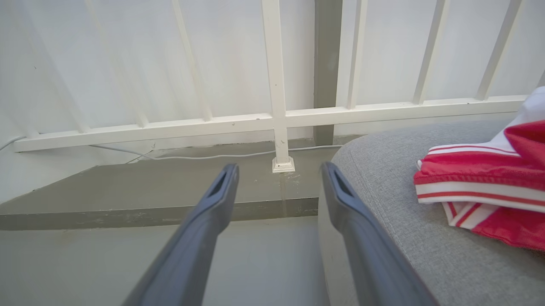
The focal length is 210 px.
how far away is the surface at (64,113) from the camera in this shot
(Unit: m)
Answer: 0.696 m
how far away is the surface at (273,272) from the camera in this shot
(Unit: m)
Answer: 0.476 m
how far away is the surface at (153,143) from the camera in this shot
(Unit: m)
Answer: 0.891 m
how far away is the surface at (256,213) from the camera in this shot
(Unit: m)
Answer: 0.591 m
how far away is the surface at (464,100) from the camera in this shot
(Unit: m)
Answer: 0.578 m
